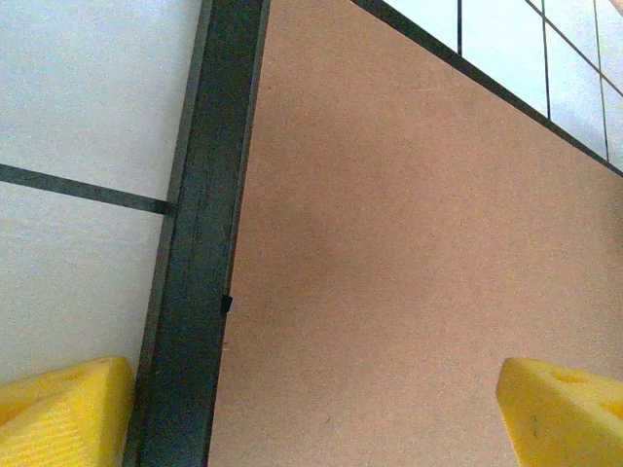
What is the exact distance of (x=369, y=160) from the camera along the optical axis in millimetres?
139

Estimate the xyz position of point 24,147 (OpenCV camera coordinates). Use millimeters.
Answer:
(-69, -21, 92)

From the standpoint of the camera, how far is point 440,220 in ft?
0.514

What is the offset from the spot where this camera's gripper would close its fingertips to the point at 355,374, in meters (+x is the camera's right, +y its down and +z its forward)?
(0.013, 0.010, 0.029)

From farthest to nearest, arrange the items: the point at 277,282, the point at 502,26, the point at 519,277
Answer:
1. the point at 502,26
2. the point at 519,277
3. the point at 277,282

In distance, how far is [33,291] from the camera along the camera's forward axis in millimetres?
89

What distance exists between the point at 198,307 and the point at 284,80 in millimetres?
77

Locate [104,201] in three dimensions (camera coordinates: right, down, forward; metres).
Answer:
(-0.054, -0.009, 0.100)

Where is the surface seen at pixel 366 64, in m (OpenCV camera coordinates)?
(0.022, -0.065, 0.146)

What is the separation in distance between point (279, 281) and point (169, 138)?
0.173 ft

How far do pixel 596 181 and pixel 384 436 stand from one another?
249mm

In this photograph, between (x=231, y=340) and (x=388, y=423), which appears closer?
(x=231, y=340)

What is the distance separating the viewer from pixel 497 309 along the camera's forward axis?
17.2 centimetres

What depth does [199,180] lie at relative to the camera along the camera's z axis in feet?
0.333

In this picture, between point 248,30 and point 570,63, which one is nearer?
point 248,30

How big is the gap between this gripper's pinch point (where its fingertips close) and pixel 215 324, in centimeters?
2.8

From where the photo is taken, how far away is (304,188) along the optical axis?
0.122 m

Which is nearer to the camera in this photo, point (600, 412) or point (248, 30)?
point (600, 412)

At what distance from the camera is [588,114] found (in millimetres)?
302

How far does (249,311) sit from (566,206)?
0.693 ft

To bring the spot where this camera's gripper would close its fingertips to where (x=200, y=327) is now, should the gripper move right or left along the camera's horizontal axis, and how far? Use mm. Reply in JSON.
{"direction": "left", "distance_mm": 28}

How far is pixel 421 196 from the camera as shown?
0.152 m

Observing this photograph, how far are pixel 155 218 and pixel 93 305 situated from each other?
0.027 metres

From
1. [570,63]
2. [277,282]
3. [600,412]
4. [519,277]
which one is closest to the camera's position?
[600,412]

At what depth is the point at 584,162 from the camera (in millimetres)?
265

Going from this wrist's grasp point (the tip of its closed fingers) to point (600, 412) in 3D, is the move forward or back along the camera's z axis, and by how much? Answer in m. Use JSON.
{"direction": "back", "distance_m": 0.028}

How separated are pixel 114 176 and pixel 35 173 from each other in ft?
0.057
